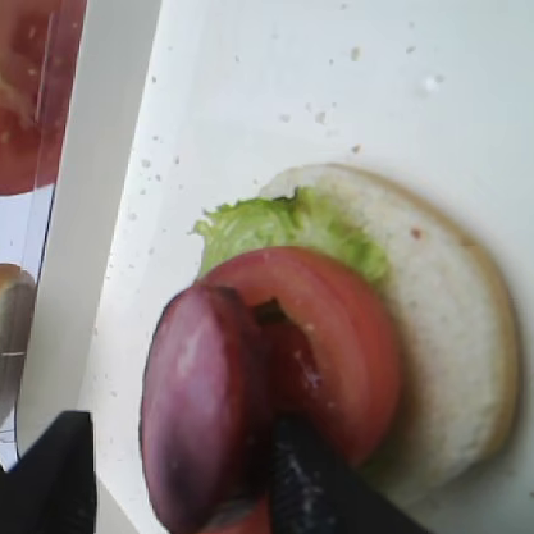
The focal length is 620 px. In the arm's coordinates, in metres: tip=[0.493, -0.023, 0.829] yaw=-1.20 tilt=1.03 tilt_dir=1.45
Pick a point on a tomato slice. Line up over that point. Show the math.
Tomato slice: at (334, 347)
Spot straight below the gripper: (184, 460)
Error right in the image ≈ 0.016 m
Error up in the image ≈ 0.022 m
Image right, in the arm's axes = (cos(yaw), sin(yaw)) = (cos(-1.20), sin(-1.20)) = (0.362, -0.932)
Image up, in the arm's axes = (-sin(yaw), cos(yaw)) = (0.932, 0.362)
Move = error right × image right + error up × image up = 0.016 × (0.362, -0.932) + 0.022 × (0.932, 0.362) = (0.026, -0.007) m
Target = tip + move = (0.493, -0.023) + (0.026, -0.007) = (0.519, -0.030) m
Length of the move = √(0.026² + (-0.007)²) = 0.027 m
Lined up already (within 0.02 m)? 0.027 ≥ 0.02, so no
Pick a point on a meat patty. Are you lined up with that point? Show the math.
Meat patty: at (206, 410)
Spot straight below the gripper: (184, 460)
Error right in the image ≈ 0.008 m
Error up in the image ≈ 0.011 m
Image right, in the arm's axes = (cos(yaw), sin(yaw)) = (cos(-1.20), sin(-1.20)) = (0.362, -0.932)
Image up, in the arm's axes = (-sin(yaw), cos(yaw)) = (0.932, 0.362)
Move = error right × image right + error up × image up = 0.008 × (0.362, -0.932) + 0.011 × (0.932, 0.362) = (0.013, -0.003) m
Target = tip + move = (0.493, -0.023) + (0.013, -0.003) = (0.506, -0.026) m
Length of the move = √(0.013² + (-0.003)²) = 0.013 m
Lined up (within 0.02 m)? 0.013 < 0.02, so yes
